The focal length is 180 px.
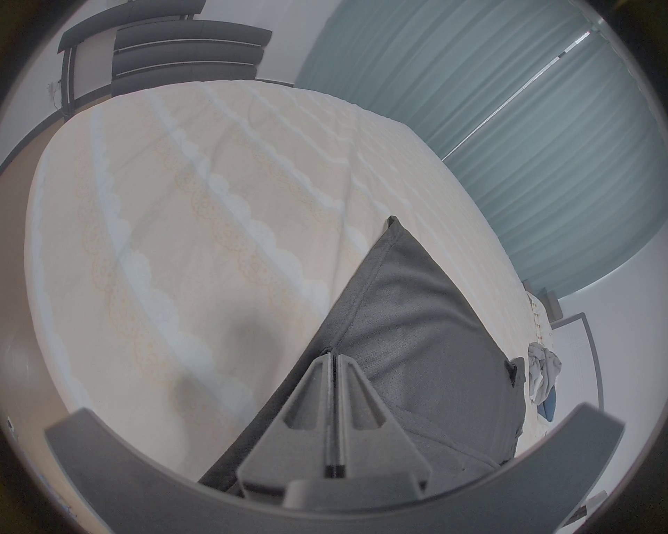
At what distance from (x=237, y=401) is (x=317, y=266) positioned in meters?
0.098

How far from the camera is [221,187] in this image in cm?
11.7

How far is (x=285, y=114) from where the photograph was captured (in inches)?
8.49

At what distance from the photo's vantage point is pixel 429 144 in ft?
3.643

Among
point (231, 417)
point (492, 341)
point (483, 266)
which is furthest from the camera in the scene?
point (483, 266)

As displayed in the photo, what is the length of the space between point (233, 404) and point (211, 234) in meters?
0.100

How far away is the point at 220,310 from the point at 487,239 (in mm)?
903

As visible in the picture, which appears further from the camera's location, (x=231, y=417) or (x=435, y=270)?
(x=435, y=270)

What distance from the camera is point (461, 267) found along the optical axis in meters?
0.284

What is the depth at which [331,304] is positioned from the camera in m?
0.124

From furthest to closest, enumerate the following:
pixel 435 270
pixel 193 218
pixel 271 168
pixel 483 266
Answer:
pixel 483 266, pixel 435 270, pixel 271 168, pixel 193 218

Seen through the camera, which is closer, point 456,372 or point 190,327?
point 190,327

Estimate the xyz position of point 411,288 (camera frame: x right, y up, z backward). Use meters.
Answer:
(0.077, -0.020, -0.168)

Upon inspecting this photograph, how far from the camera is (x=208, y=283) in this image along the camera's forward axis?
0.296ft

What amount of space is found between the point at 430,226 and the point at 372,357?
0.249 m

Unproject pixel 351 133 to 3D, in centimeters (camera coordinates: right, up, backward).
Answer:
(3.6, 26.1, -29.9)

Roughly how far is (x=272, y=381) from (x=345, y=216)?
149 mm

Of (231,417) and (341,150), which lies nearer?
(231,417)

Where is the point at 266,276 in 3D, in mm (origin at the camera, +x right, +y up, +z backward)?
(-42, -5, -110)

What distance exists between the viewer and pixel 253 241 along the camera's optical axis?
11.4 centimetres

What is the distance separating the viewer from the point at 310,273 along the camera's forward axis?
12.6 cm

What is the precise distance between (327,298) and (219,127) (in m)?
0.208

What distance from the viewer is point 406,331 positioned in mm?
143
